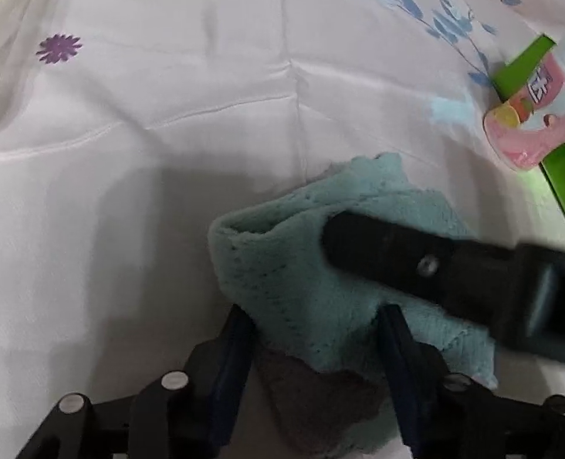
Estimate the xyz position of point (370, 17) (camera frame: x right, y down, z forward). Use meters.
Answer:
(0.063, -0.162, 0.234)

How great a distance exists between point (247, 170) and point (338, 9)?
165mm

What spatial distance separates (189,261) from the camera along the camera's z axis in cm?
12.2

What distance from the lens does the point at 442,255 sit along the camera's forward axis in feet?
0.245

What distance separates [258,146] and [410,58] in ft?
0.511

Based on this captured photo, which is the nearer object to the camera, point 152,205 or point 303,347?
point 303,347

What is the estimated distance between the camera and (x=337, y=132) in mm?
170

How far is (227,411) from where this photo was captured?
0.076m

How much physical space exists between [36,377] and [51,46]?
0.148 m

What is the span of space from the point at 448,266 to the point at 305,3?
0.707ft

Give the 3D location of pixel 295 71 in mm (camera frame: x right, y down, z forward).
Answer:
(5, -83, 178)

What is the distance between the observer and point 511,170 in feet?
0.728

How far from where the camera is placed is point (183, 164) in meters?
0.135

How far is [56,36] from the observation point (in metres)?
0.137

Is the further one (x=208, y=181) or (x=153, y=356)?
(x=208, y=181)

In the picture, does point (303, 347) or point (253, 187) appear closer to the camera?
point (303, 347)

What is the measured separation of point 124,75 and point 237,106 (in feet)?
0.182

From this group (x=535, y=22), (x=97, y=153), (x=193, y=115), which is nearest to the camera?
(x=97, y=153)

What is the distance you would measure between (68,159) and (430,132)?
19.2 centimetres

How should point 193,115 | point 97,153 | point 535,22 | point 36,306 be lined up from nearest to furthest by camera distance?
point 36,306 → point 97,153 → point 193,115 → point 535,22

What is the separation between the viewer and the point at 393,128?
18.7cm

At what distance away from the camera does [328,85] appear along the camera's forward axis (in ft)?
0.600

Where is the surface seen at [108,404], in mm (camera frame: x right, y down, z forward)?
(-43, 42, 72)
